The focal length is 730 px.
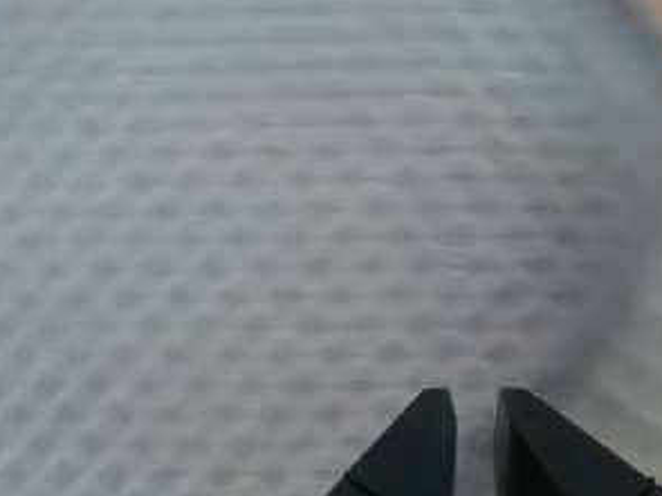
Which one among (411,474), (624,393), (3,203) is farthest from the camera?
(3,203)

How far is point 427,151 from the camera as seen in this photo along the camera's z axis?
129mm

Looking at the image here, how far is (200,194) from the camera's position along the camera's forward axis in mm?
134

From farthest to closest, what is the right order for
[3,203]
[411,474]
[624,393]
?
[3,203] > [624,393] > [411,474]

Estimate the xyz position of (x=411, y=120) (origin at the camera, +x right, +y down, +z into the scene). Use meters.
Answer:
(0.015, -0.022, 0.130)

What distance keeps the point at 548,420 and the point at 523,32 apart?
0.239 ft

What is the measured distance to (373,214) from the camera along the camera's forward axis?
12.9 cm

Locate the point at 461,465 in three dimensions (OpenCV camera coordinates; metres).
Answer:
(0.022, 0.037, 0.120)

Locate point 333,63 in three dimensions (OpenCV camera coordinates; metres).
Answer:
(0.001, -0.033, 0.133)

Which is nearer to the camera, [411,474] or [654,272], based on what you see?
[411,474]

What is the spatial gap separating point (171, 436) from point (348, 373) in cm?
3.3

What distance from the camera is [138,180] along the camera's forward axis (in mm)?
136

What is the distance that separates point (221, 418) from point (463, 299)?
0.154 feet

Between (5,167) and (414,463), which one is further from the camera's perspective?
(5,167)

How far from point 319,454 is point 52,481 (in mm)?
48

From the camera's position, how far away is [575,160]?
0.408ft

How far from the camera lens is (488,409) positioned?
120 millimetres

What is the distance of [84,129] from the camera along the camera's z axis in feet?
0.457

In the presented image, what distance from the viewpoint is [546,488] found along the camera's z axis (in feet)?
0.241

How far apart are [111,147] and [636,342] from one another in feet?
0.326

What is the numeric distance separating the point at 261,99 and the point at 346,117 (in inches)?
0.62

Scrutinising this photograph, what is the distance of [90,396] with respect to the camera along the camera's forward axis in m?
0.132

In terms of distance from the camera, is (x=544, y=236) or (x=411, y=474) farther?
(x=544, y=236)
